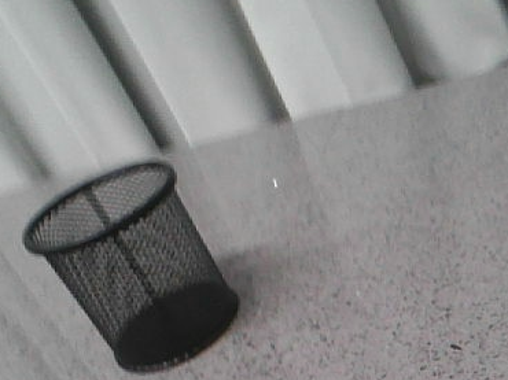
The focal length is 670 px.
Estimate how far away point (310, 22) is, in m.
0.62
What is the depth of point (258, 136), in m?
0.65
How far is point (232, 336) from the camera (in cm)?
39.6
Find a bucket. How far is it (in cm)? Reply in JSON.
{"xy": [132, 265], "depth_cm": 35.6}
